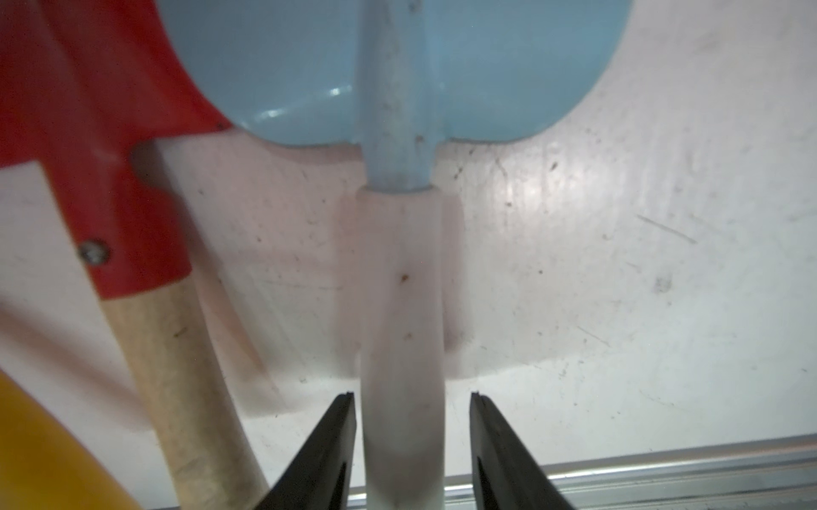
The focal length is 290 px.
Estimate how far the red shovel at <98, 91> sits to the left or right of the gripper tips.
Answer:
Should be 58 millimetres left.
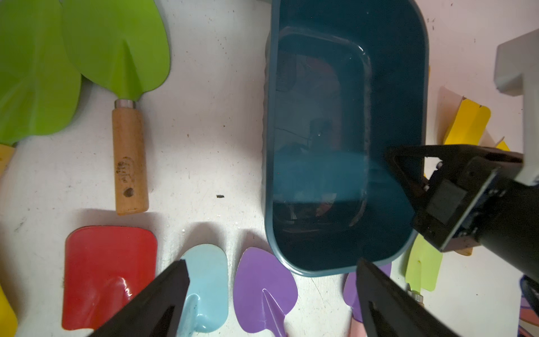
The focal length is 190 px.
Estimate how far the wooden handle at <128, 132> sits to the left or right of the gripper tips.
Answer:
Should be 113 millimetres left.
